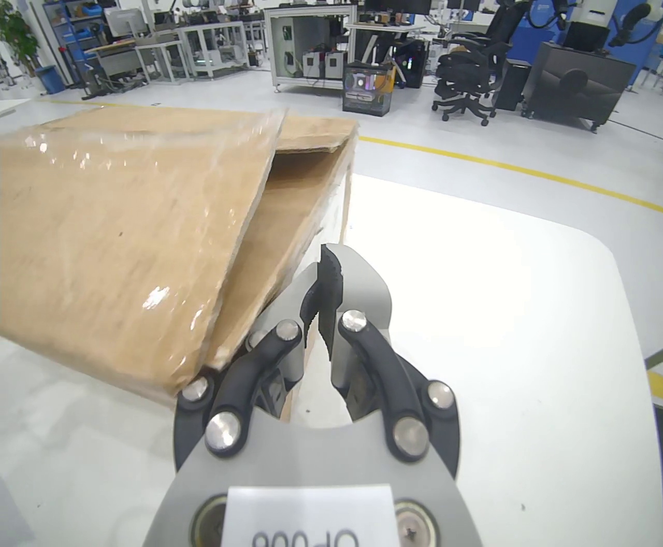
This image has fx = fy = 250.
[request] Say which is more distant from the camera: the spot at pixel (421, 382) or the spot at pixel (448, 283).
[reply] the spot at pixel (448, 283)
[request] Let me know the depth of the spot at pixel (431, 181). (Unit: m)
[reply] about 1.625 m
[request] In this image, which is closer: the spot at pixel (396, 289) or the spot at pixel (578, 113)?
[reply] the spot at pixel (396, 289)
